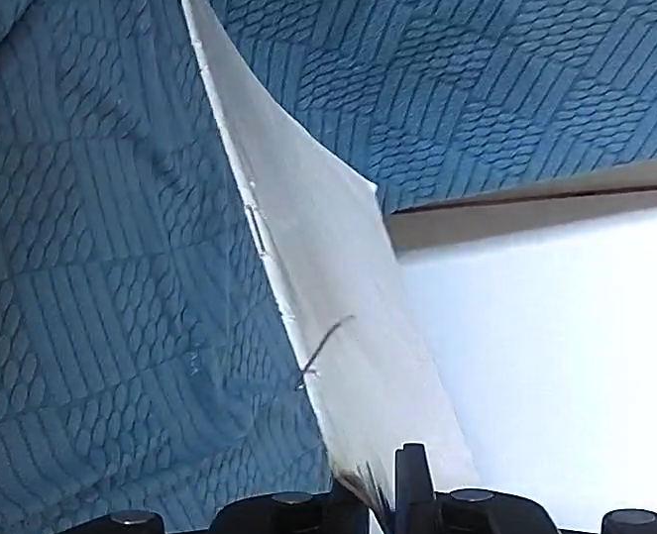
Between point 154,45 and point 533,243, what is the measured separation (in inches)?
16.48

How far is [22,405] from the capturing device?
303 mm

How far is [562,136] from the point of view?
1.792 ft

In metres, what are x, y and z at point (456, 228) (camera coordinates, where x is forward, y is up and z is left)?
(0.730, 0.039, -0.126)

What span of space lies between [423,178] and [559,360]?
0.197 meters

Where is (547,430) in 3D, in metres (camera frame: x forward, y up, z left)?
(0.598, -0.138, -0.184)

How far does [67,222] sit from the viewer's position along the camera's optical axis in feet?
1.120

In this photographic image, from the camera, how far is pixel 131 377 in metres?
0.366

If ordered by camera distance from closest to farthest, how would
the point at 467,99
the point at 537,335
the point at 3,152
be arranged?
the point at 3,152
the point at 467,99
the point at 537,335

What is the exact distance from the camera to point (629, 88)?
499 mm

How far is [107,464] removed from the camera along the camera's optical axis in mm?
341

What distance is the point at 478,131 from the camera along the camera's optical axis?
555 mm

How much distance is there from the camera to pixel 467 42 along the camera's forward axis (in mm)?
483

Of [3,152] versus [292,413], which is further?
[292,413]

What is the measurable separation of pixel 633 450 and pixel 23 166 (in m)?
0.494

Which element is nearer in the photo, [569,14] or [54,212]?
[54,212]

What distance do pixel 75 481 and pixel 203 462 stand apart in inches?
3.87
